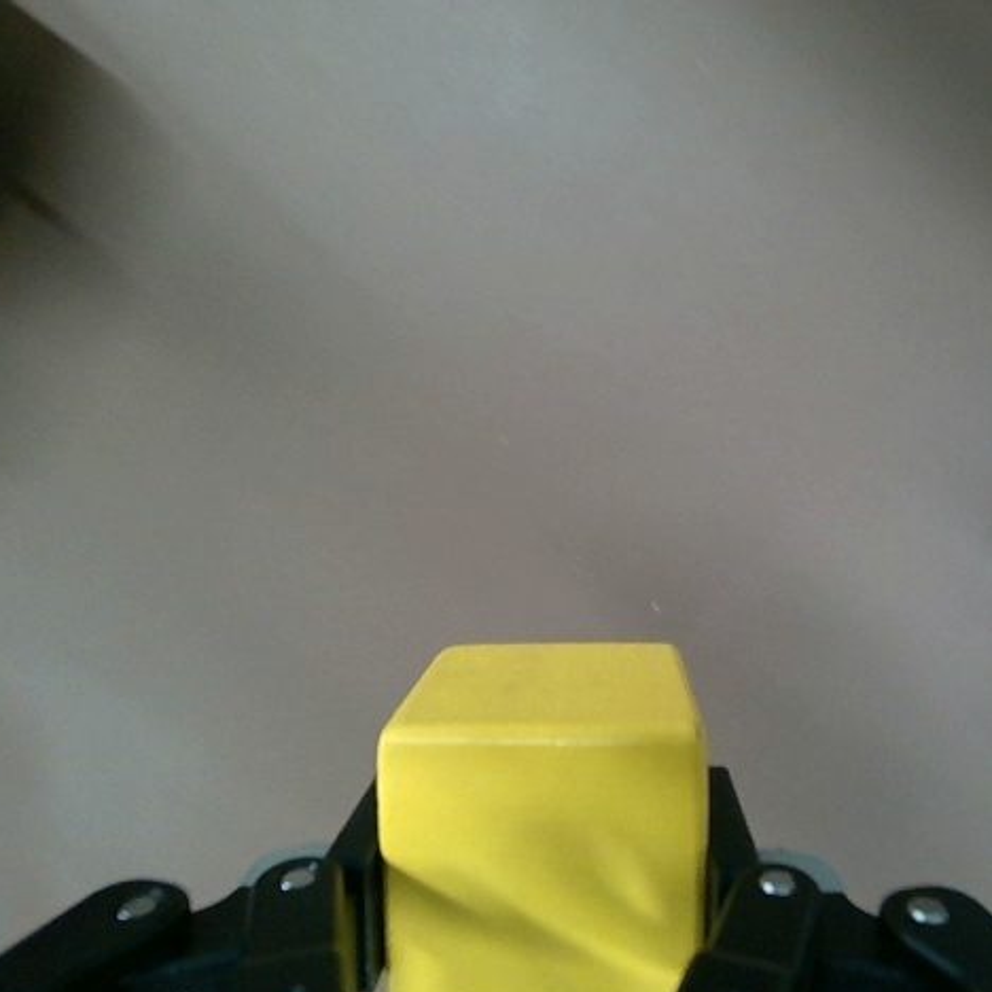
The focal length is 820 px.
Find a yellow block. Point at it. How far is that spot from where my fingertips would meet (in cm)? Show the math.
Where the fingertips would meet: pixel (561, 810), depth ~ 16.4 cm
Yellow block: pixel (547, 778), depth ~ 12.8 cm
Forward = object depth - fingertip depth = 12.8 - 16.4 = -3.6 cm
Right of the fingertips ~ 0.0 cm
Down from the fingertips ~ -1.8 cm
Straight-line distance = sqrt(forward**2 + right**2 + down**2) = sqrt((-3.6)**2 + 0.0**2 + (-1.8)**2) = 4.0 cm
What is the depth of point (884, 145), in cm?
48.1
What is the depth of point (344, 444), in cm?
54.3
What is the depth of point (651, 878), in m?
0.128
